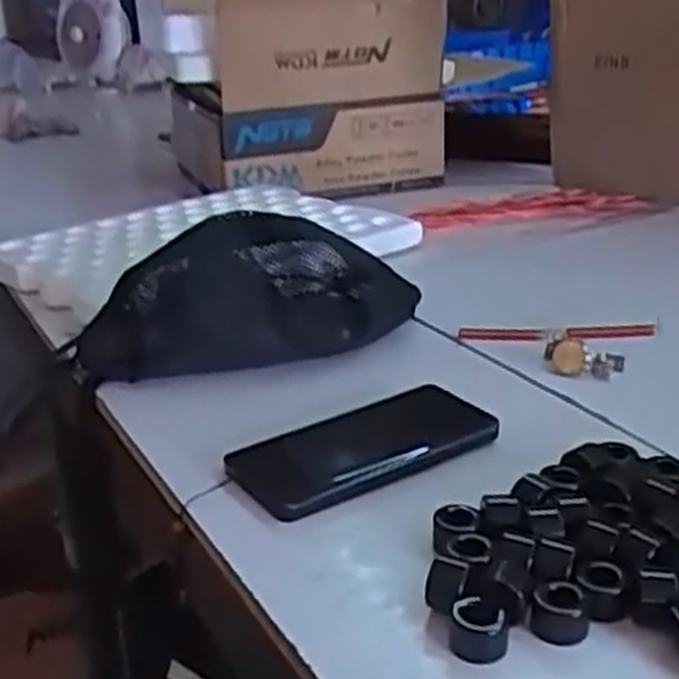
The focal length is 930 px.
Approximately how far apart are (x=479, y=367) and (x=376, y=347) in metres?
0.083

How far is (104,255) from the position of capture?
0.979m

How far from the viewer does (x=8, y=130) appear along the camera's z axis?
75.79 inches

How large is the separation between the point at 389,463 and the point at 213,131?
0.833m

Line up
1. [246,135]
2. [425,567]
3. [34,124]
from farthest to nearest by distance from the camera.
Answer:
[34,124] → [246,135] → [425,567]

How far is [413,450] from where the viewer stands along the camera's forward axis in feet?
1.887

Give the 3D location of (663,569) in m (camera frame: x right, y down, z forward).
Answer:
(0.152, 0.108, 0.433)

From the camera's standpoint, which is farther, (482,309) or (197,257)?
(482,309)

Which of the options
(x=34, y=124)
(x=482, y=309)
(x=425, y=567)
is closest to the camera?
(x=425, y=567)

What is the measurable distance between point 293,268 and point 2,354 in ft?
3.797

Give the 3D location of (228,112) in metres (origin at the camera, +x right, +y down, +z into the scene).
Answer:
(-0.146, -0.299, 1.224)

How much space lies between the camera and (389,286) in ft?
2.595

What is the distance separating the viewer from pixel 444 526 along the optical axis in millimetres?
483

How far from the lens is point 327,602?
447mm

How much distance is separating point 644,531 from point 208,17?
970 millimetres

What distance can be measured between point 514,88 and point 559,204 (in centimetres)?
95.0

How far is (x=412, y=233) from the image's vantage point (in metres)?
1.043

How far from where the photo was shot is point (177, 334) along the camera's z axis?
699 mm

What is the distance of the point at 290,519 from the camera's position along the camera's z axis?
525mm

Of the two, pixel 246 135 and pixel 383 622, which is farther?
pixel 246 135

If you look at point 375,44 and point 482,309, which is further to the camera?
point 375,44

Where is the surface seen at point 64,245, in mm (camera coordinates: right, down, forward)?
(-300, -102, 1015)

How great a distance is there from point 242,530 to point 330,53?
0.907 meters
